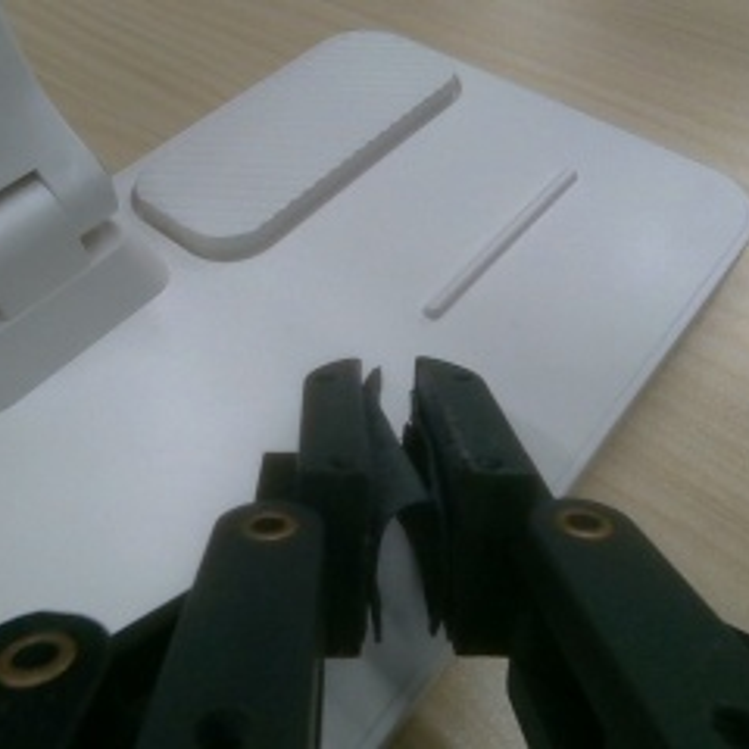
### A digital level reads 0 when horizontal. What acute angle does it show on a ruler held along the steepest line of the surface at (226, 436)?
2 degrees.

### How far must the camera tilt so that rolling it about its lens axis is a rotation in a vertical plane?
53 degrees.

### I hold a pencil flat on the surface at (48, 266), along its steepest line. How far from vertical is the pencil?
7 degrees.

